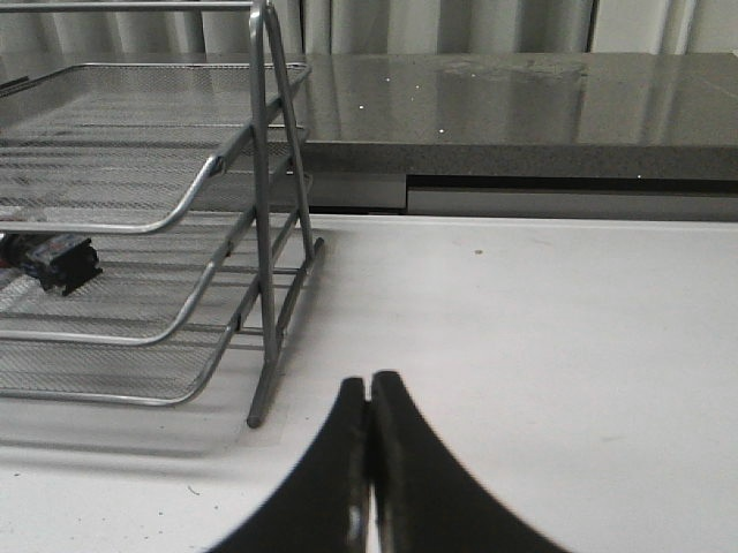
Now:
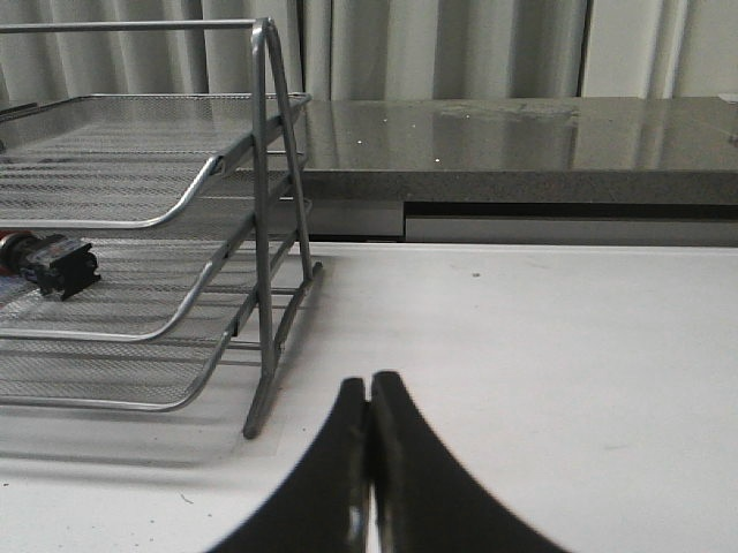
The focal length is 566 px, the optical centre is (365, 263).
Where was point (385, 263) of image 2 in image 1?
[387, 238]
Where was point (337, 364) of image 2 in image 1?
[339, 349]
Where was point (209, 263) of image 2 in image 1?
[210, 263]
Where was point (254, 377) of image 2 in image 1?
[257, 362]
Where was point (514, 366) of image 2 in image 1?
[514, 352]
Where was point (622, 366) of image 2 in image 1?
[621, 353]
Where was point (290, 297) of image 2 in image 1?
[292, 278]
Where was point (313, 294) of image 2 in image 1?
[314, 273]
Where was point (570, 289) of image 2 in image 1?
[572, 268]
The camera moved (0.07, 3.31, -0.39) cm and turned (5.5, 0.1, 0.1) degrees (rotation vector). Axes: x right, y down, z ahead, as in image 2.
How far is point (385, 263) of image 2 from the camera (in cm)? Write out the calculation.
In image 1: (387, 238)
Lens distortion: small
Without the rotation = (387, 238) rotated by (-5.5, -0.1, -0.1) degrees = (386, 292)
Shift in y = 292 − 263 = 29 px
Pixels from centre = 292 − 263 = 29 px
Depth = (focal length × move down − pixels from centre × move ahead) ÷ shift = (566 × 3.31 − 29 × (-0.39)) ÷ 29 = (1873.46 − (-11.31)) ÷ 29 = 1884.77 ÷ 29 = 65.0 cm
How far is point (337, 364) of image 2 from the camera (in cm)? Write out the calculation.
In image 1: (339, 349)
Lens distortion: small
Without the rotation = (339, 349) rotated by (-5.5, -0.1, -0.1) degrees = (338, 406)
Shift in y = 406 − 364 = 42 px
Pixels from centre = 406 − 263 = 143 px
Depth = (focal length × move down − pixels from centre × move ahead) ÷ shift = (566 × 3.31 − 143 × (-0.39)) ÷ 42 = (1873.46 − (-55.77)) ÷ 42 = 1929.23 ÷ 42 = 45.9 cm
